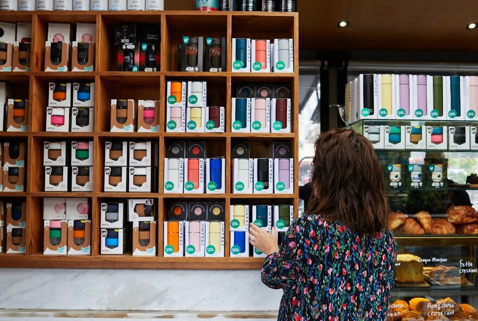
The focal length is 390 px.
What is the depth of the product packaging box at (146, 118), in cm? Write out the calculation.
Endpoints: (148, 100), (148, 132)
Real span ≈ 19.3 cm
Span in pixels = 132 - 100 = 32 px
Distance = focal length × real span / span in pixels = 390 × 19.3 / 32 = 235.2 cm
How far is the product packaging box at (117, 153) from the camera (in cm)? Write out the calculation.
Endpoints: (116, 140), (116, 166)
Real span ≈ 15.2 cm
Span in pixels = 166 - 140 = 26 px
Distance = focal length × real span / span in pixels = 390 × 15.2 / 26 = 228.0 cm
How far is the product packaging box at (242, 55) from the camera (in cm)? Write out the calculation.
Endpoints: (241, 38), (241, 72)
Real span ≈ 20.2 cm
Span in pixels = 72 - 38 = 34 px
Distance = focal length × real span / span in pixels = 390 × 20.2 / 34 = 231.7 cm
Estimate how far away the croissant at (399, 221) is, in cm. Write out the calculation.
Endpoints: (388, 217), (407, 217)
Real span ≈ 11.4 cm
Span in pixels = 407 - 388 = 19 px
Distance = focal length × real span / span in pixels = 390 × 11.4 / 19 = 234.0 cm
